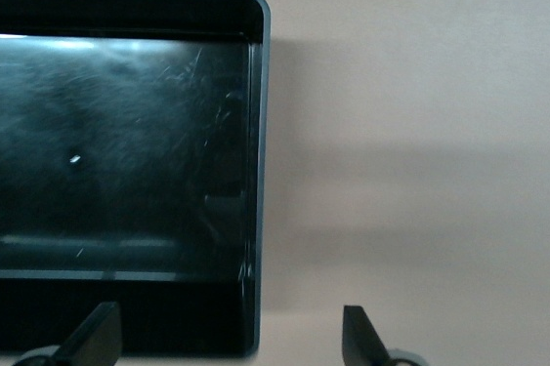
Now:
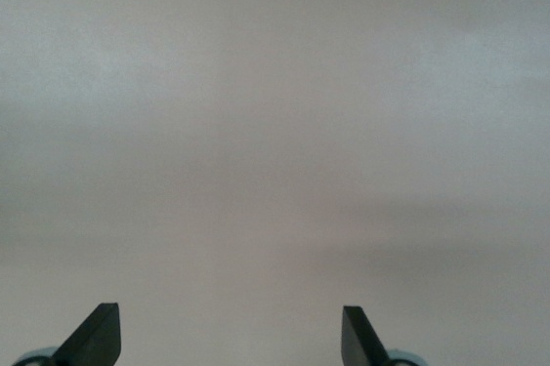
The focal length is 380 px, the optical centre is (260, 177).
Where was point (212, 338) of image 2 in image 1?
out of view
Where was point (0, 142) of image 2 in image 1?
out of view
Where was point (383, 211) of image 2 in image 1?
[406, 265]
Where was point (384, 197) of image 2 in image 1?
[409, 244]
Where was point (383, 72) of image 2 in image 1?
[418, 31]
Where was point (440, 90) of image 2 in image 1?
[515, 64]
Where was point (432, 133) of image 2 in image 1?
[495, 139]
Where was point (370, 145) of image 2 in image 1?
[390, 160]
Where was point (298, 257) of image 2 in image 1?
[268, 334]
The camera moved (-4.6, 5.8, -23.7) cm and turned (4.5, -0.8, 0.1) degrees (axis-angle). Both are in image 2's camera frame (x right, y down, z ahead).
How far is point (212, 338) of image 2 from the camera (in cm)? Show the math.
In image 1: out of view, so can't triangulate
Depth ≈ 61.5 cm
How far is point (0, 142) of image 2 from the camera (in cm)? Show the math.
In image 1: out of view, so can't triangulate
Depth ≈ 55.9 cm
